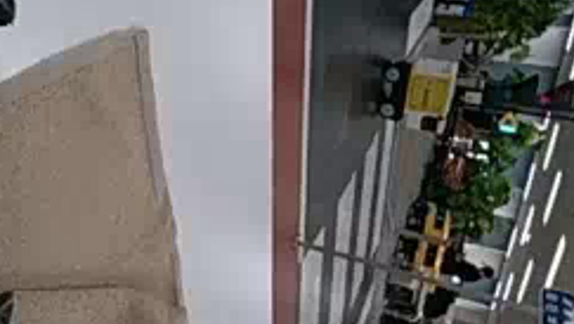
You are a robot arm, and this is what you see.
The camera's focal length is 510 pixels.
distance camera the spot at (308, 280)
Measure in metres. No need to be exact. 4.5 meters
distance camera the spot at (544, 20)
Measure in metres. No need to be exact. 8.7 meters
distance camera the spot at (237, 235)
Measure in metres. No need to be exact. 0.6 meters
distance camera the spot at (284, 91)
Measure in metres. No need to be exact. 3.0 meters
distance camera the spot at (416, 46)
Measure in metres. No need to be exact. 7.3 meters
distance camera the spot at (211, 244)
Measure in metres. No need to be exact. 0.5 meters
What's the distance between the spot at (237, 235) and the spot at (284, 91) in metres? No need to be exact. 2.5 meters
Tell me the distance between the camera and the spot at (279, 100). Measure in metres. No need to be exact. 3.0 meters
